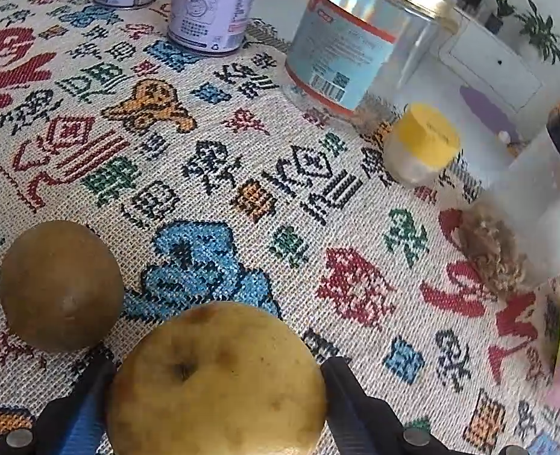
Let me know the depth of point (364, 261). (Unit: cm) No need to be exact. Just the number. 20
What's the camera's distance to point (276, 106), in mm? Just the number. 255
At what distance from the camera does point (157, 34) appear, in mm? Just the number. 270
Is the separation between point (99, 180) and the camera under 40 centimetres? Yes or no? Yes.
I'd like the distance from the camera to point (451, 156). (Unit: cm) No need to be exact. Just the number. 22
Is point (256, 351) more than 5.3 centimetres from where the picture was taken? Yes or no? Yes.
